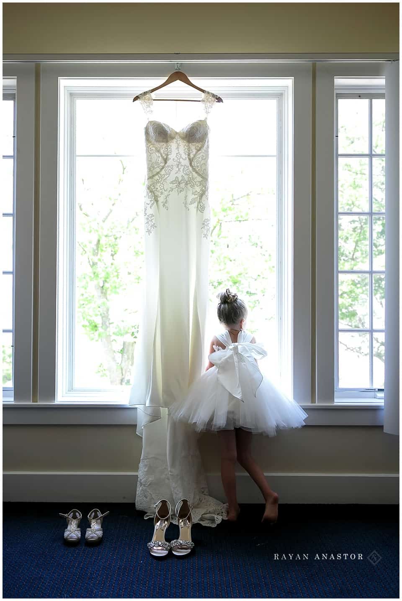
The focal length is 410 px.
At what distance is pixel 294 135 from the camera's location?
2.36m

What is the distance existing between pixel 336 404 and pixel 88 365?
150cm

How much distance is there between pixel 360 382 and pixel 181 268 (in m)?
1.30

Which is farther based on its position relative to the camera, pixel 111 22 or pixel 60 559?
pixel 111 22

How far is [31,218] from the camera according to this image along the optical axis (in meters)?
2.37

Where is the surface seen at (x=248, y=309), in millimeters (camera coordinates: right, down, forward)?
(289, 52, 2492)

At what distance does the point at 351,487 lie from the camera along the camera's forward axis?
7.63ft

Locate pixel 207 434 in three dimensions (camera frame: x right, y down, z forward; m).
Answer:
(0.04, 0.76, 2.33)

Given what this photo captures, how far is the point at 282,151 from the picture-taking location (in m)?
2.50

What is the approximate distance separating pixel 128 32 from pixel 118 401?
213 centimetres

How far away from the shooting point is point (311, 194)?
2.37 metres

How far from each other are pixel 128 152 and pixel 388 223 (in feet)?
5.23

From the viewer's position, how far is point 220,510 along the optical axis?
216 centimetres

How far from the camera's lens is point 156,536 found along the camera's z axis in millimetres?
1886

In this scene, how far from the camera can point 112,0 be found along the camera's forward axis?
221 cm

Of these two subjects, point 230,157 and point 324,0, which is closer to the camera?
point 324,0

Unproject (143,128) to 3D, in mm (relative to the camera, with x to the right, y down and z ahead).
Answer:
(-321, -951, 2266)

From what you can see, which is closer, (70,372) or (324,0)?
(324,0)

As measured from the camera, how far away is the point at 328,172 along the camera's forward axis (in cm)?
236

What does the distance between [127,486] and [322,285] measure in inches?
62.7

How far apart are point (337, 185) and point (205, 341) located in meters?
1.22
